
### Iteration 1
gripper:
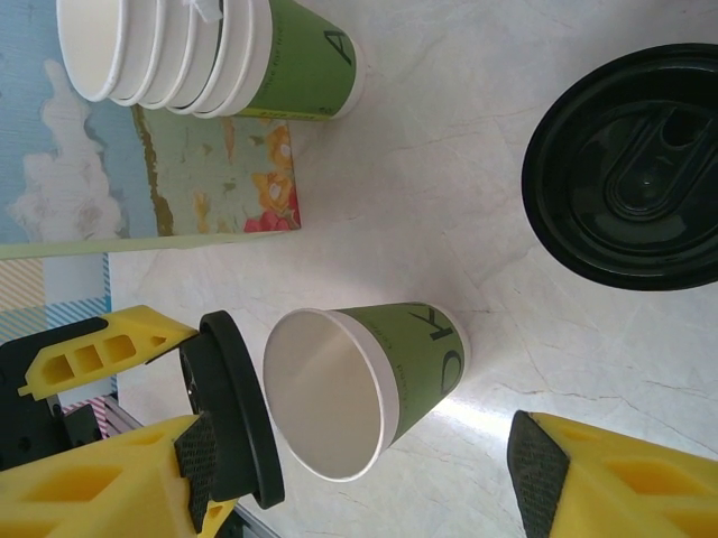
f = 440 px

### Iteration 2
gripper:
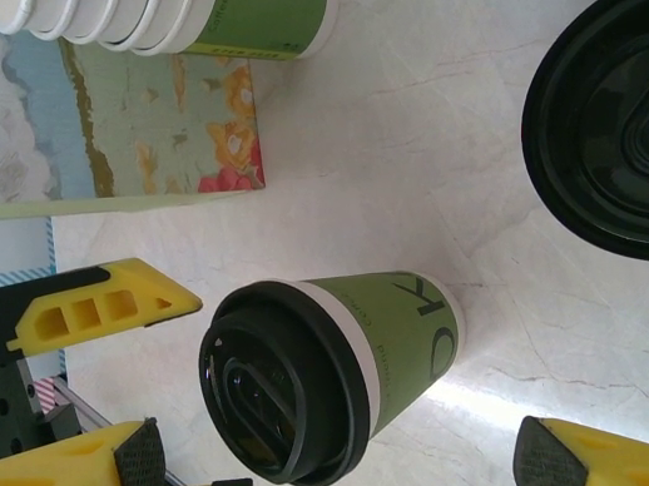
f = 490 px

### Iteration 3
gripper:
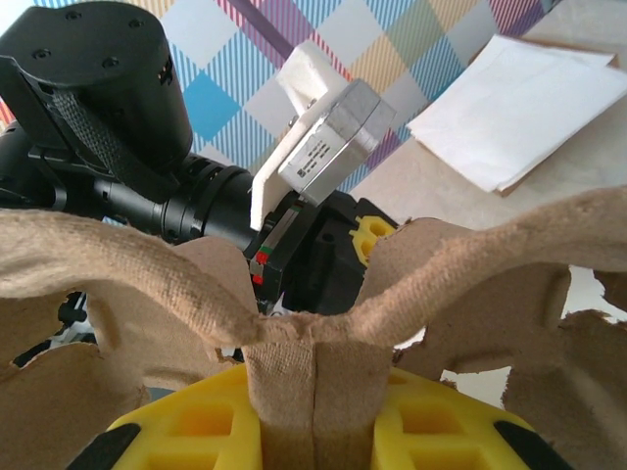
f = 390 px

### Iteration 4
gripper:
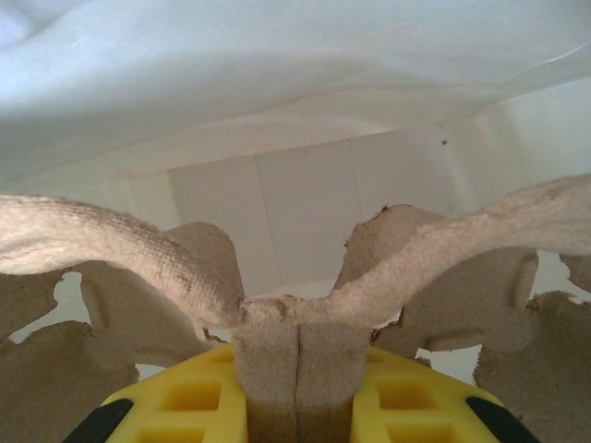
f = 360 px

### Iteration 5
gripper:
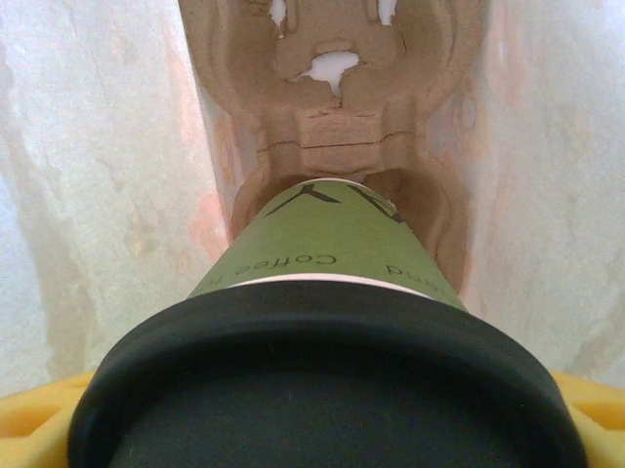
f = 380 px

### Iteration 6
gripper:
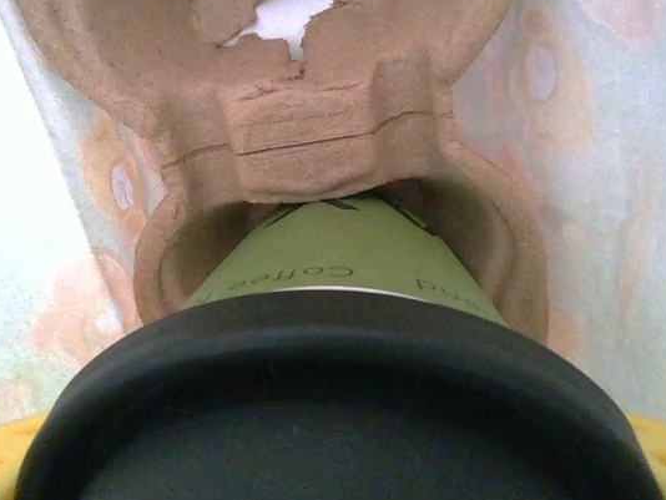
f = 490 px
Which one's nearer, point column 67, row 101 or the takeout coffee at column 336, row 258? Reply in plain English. The takeout coffee at column 336, row 258, it seems.
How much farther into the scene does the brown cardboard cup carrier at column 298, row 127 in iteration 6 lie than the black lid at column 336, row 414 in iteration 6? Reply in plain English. About 0.060 metres further away.
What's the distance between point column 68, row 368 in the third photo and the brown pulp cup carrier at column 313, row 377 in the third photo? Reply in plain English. About 0.071 metres.
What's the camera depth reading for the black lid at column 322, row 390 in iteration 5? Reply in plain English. I'd say 0.056 metres.
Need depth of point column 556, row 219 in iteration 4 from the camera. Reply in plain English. I'd say 0.060 metres.
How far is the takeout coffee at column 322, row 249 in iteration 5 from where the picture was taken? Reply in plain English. The camera is 0.085 metres from the takeout coffee at column 322, row 249 in iteration 5.
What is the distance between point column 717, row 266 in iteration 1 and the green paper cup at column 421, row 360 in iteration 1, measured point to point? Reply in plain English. 0.128 metres
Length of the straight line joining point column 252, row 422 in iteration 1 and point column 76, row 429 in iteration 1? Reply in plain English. About 0.113 metres.
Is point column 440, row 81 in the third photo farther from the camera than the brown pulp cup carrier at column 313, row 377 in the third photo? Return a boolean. true
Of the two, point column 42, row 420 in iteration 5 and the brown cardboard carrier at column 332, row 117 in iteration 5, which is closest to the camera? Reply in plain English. The closer one is point column 42, row 420 in iteration 5.
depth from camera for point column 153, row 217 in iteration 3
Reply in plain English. Roughly 0.209 metres from the viewpoint.
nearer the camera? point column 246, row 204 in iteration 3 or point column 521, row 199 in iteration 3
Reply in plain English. Point column 246, row 204 in iteration 3, by the look of it.
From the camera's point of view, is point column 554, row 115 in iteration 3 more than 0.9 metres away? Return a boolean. false
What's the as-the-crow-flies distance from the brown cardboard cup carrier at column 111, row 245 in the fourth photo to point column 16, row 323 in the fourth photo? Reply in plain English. Around 0.055 metres, point to point.
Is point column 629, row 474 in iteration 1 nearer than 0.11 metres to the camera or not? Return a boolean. true
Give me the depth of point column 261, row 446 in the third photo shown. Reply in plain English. Maybe 0.057 metres.
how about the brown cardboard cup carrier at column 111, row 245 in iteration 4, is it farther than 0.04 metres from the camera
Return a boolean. true
